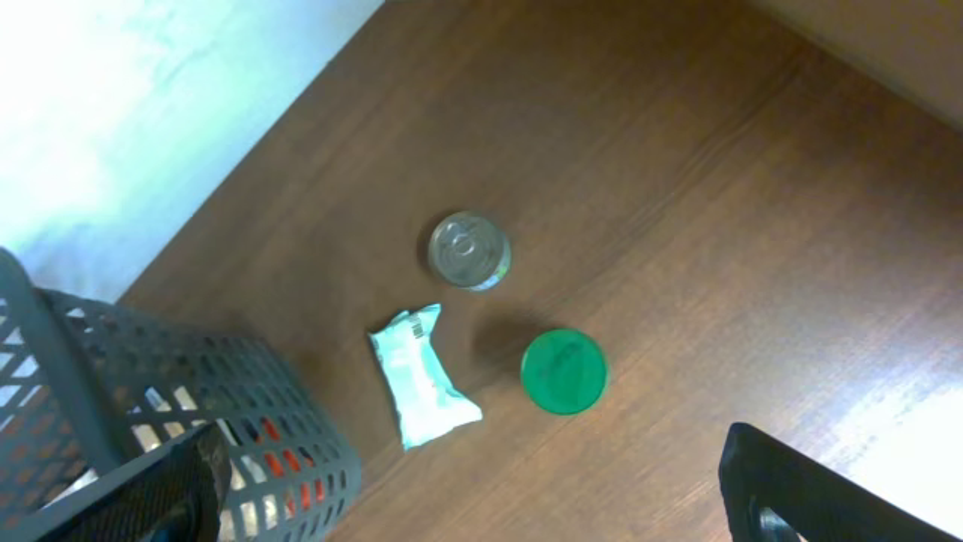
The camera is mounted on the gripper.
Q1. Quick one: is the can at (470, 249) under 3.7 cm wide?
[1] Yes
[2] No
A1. [2] No

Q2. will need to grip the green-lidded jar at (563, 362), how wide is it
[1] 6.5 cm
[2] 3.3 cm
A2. [1] 6.5 cm

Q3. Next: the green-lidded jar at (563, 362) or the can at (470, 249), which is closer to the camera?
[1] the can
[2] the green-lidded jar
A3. [2] the green-lidded jar

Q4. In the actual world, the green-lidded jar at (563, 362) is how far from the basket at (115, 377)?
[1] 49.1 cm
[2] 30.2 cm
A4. [2] 30.2 cm

